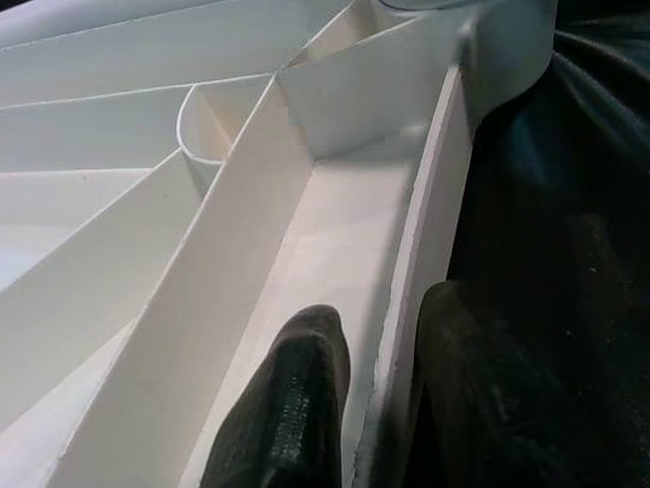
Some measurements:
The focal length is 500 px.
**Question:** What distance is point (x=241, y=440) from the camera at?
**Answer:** Roughly 0.062 m.

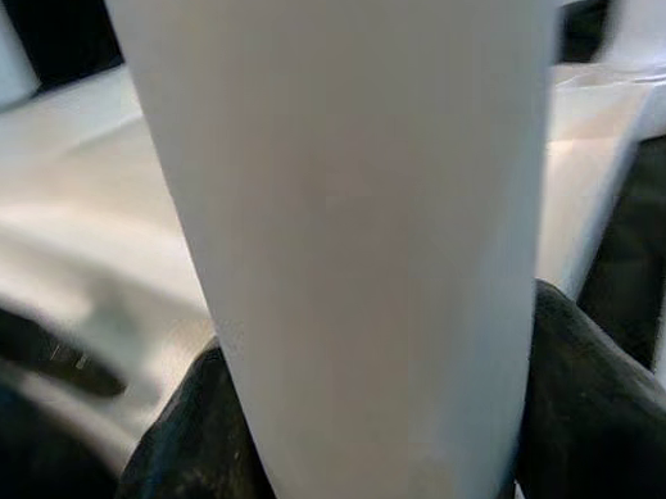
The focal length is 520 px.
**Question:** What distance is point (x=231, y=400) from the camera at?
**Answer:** Roughly 0.061 m.

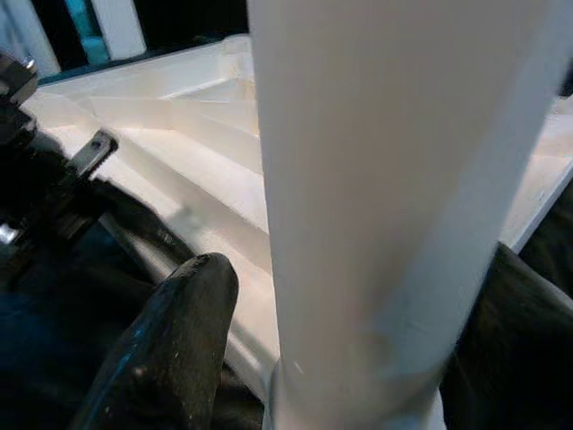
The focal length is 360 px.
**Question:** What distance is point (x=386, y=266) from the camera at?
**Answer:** Roughly 0.057 m.

